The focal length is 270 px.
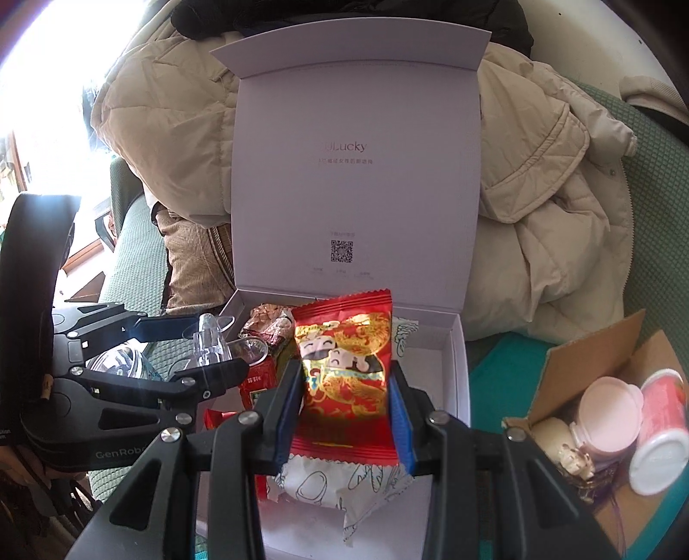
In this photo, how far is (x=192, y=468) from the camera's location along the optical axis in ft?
0.198

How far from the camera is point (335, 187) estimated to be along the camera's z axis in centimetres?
20.5

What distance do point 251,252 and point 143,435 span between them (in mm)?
197

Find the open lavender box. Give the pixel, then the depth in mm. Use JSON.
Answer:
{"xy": [459, 345], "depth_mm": 203}

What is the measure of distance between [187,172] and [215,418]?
0.730 ft

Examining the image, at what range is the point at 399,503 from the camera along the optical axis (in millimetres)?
155

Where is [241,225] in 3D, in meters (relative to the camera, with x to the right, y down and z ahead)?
(-0.096, -0.069, 0.234)

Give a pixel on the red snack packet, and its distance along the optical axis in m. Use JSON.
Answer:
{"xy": [345, 379], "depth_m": 0.105}

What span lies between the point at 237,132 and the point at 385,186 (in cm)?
15.1

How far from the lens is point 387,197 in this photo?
0.200 meters

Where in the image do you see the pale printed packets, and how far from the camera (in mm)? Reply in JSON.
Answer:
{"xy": [332, 483], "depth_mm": 131}

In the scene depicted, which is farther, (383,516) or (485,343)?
(485,343)

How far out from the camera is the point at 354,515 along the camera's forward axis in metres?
0.116

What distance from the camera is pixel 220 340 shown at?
0.531 ft

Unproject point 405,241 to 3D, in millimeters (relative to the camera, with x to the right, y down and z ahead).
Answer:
(52, -46, 210)

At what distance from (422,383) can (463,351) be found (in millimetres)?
57

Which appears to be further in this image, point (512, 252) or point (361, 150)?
point (512, 252)

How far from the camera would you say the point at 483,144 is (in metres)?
0.202

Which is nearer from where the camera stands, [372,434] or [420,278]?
[372,434]

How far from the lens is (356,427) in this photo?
9.7 centimetres
